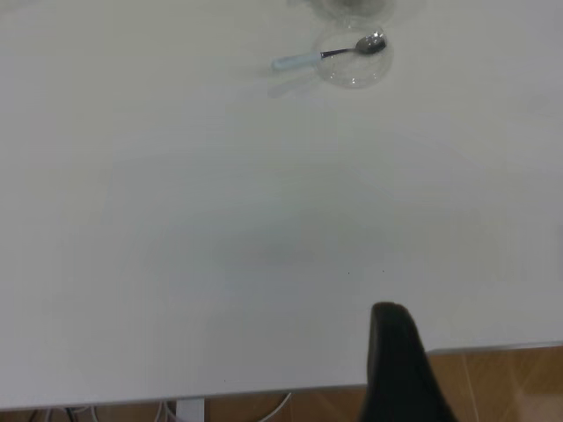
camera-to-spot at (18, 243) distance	50 centimeters
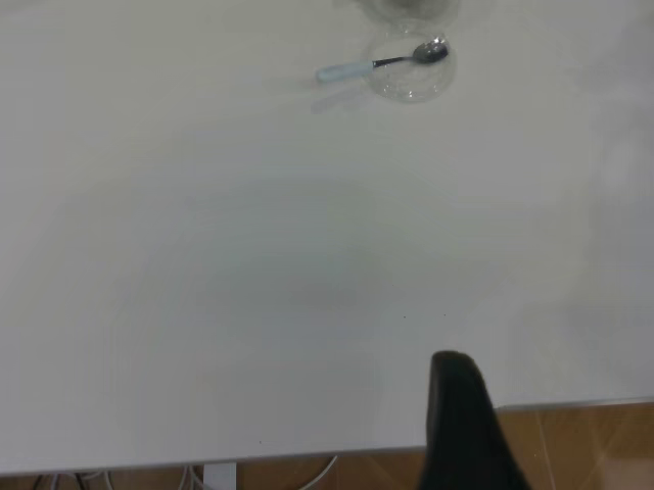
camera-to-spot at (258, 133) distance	56 centimeters
